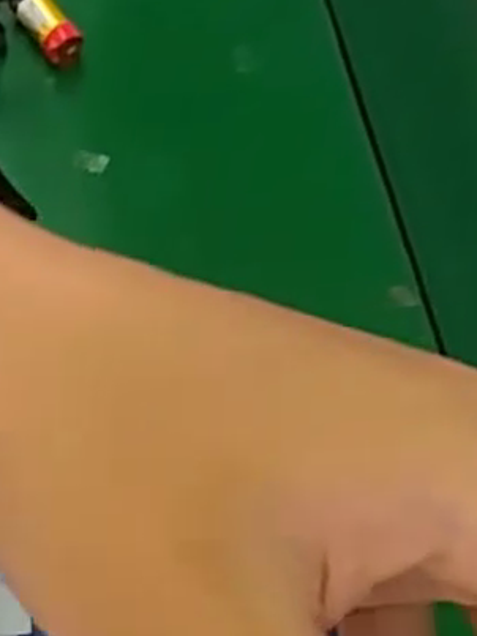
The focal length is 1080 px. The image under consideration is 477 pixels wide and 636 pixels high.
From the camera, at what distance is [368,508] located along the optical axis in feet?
0.442

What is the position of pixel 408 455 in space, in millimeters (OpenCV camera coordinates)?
(21, 17, 135)

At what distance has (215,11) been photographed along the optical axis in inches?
18.58

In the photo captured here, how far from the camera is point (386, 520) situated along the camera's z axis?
0.440 feet

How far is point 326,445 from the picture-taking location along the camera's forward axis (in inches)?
5.47

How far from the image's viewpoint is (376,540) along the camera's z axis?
0.444ft

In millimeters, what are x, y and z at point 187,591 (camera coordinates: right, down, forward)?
(-6, 34, 133)

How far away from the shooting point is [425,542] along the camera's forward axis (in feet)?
0.439

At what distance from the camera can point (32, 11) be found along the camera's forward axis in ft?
1.410

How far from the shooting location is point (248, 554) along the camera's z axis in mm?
136

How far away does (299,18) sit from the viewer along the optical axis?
468 mm
